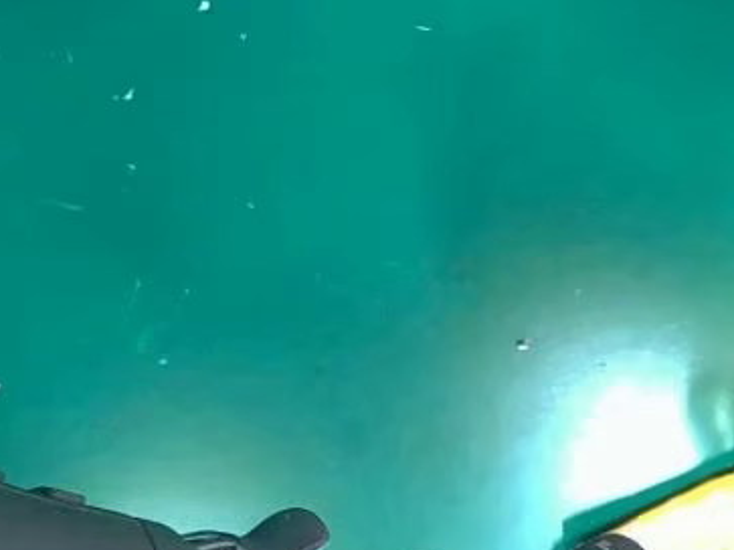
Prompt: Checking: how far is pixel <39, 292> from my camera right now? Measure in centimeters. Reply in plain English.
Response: Seen from the camera, pixel <39, 292> lies at a depth of 22.1 cm.

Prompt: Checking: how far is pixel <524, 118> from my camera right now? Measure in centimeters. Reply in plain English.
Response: Seen from the camera, pixel <524, 118> lies at a depth of 22.7 cm.

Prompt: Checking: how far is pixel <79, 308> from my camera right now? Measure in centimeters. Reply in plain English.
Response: Seen from the camera, pixel <79, 308> lies at a depth of 22.7 cm.

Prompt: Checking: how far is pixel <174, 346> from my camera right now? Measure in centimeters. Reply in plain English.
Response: Seen from the camera, pixel <174, 346> lies at a depth of 24.4 cm.

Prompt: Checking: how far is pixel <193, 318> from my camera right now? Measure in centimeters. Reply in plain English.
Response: Seen from the camera, pixel <193, 318> lies at a depth of 23.9 cm.

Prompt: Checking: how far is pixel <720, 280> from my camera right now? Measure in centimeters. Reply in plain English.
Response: Seen from the camera, pixel <720, 280> lies at a depth of 28.9 cm.

